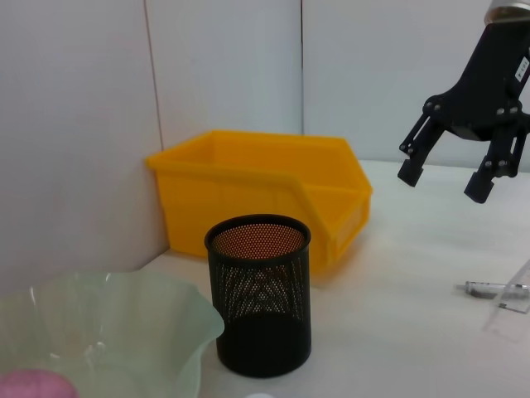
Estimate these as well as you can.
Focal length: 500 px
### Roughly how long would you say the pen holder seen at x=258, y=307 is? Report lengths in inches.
5.1

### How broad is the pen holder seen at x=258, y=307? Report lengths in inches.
3.0

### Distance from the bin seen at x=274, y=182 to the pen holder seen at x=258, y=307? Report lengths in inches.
5.9

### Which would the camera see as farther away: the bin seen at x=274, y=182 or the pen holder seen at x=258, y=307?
bin

